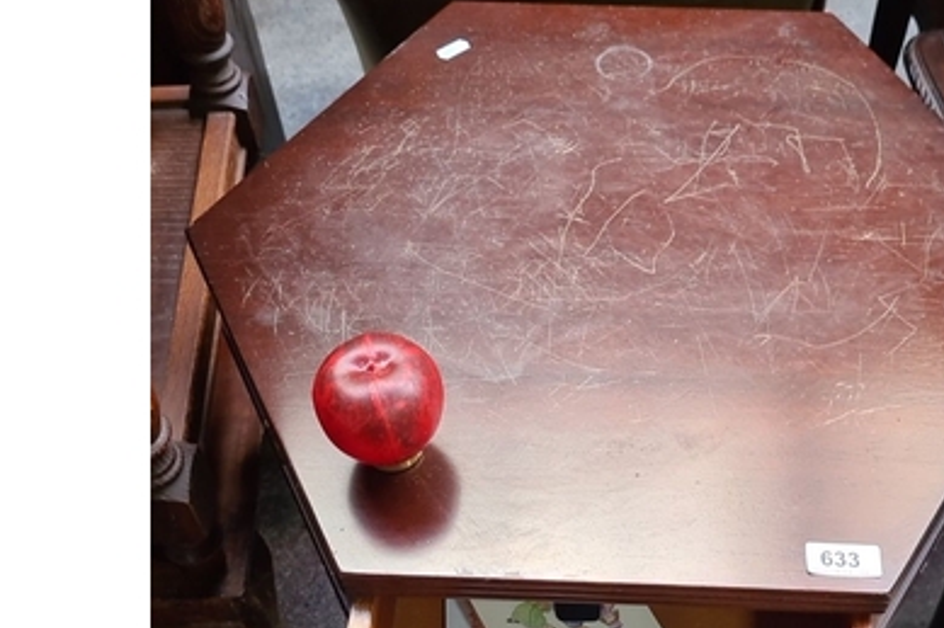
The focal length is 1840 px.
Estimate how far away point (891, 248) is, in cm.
108.3
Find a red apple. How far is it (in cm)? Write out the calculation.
Pixel: (379, 398)
Edge pixels: (355, 338), (406, 466)
Span in the image = sqrt((406 - 355)**2 + (466 - 338)**2) = 138 px
True span ~ 7.2 cm
Depth = focal length * true span / span in the image = 1840 * 7.2 / 138 = 96.0 cm
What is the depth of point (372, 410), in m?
0.945
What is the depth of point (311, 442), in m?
0.999
